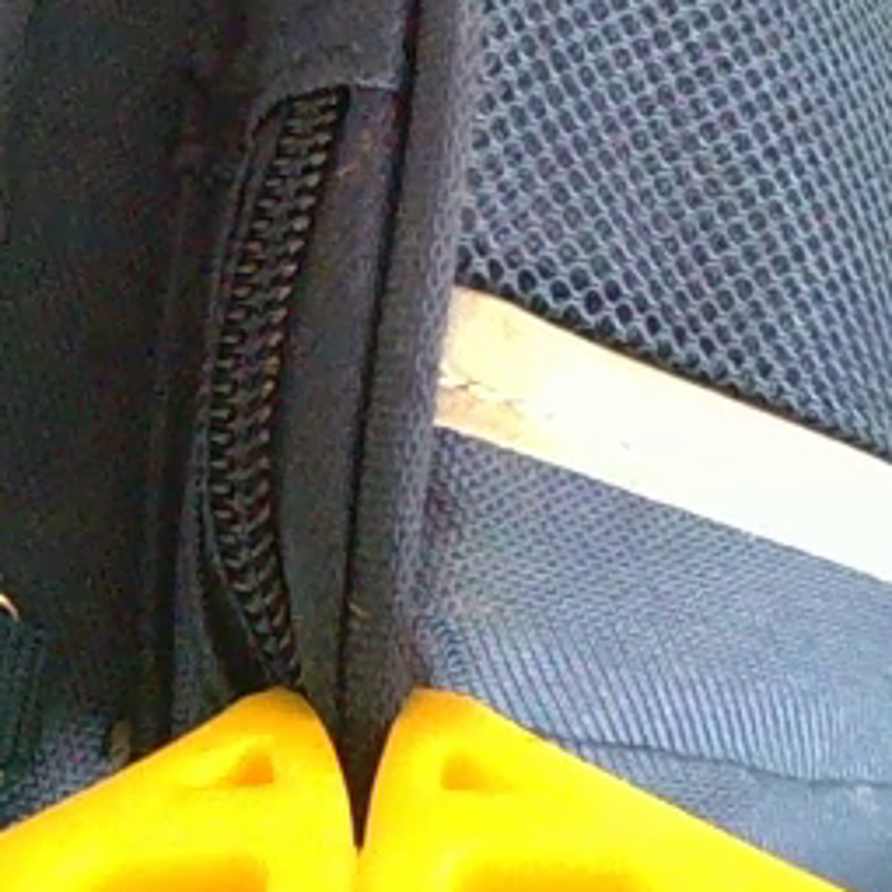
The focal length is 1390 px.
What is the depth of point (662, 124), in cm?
12.0
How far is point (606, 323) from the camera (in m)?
0.12
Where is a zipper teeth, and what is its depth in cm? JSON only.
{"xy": [274, 239], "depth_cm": 10.1}
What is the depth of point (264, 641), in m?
0.10
